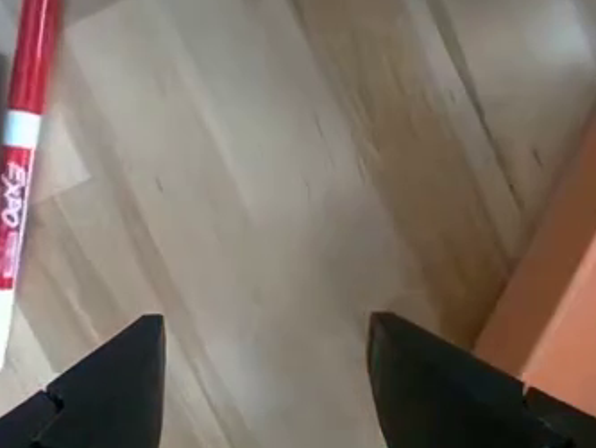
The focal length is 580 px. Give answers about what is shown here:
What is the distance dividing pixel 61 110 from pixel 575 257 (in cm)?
17.2

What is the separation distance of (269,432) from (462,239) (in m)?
0.10

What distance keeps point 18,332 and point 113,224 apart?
0.05 meters

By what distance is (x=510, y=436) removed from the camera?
66mm

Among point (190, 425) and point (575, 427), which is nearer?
point (575, 427)

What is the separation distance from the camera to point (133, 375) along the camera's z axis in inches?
3.03

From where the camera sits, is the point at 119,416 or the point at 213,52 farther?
the point at 213,52

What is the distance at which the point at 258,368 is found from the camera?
20.9 cm

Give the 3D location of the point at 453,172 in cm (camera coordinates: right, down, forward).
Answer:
(5.4, -1.8, 21.7)

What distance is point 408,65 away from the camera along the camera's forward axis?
213mm

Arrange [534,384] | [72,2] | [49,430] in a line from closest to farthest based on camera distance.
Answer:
[49,430] → [72,2] → [534,384]

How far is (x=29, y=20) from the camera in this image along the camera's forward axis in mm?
181

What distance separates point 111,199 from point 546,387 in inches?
6.73

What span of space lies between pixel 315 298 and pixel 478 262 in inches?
2.38

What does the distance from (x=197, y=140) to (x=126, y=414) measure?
14.1cm

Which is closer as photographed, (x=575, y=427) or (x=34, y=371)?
(x=575, y=427)

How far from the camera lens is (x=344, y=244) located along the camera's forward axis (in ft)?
0.70

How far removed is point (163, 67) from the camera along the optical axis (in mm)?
199

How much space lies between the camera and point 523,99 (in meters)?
0.22

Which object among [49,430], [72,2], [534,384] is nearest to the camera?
[49,430]

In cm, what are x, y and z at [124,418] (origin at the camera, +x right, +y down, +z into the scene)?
(-2.3, 2.6, 7.3)

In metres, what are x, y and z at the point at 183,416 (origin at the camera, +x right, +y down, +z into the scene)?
(-0.042, 0.070, 0.206)

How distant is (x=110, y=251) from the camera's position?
199mm
